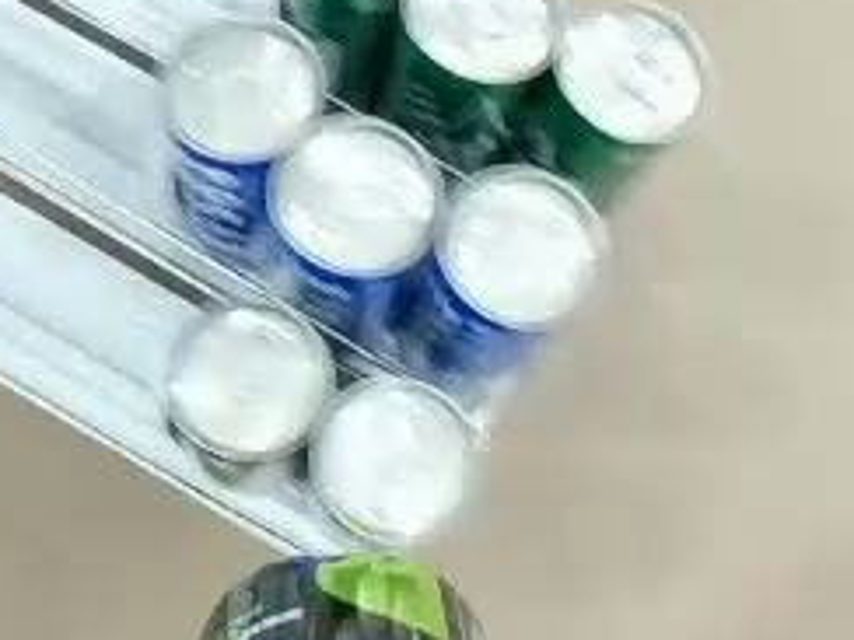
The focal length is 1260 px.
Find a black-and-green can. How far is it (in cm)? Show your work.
Location: (477, 5)
Opposite edges: (401, 43), (542, 70)
Span in pixels = √((542 - 401)² + (70 - 43)²) = 144 px
Actual span ≈ 4.6 cm
Distance from the camera = focal length × actual span / span in pixels = 1260 × 4.6 / 144 = 40.2 cm
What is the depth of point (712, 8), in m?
0.552
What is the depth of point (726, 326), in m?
0.535
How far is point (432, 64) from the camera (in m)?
0.393
